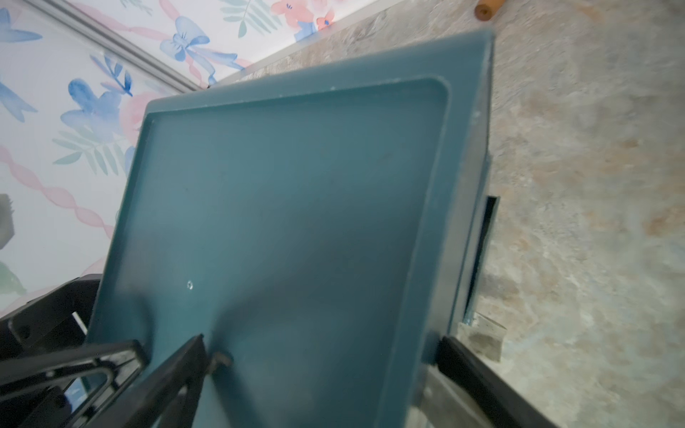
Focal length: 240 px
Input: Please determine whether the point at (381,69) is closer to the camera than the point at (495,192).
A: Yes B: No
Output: A
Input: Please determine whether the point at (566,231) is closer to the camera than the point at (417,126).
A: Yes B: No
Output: B
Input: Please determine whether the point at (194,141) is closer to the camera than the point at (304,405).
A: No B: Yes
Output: A
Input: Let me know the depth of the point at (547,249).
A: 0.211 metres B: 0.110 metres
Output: A
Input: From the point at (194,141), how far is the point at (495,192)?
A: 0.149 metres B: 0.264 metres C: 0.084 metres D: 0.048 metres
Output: B
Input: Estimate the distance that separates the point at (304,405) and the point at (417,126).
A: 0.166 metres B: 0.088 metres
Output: B
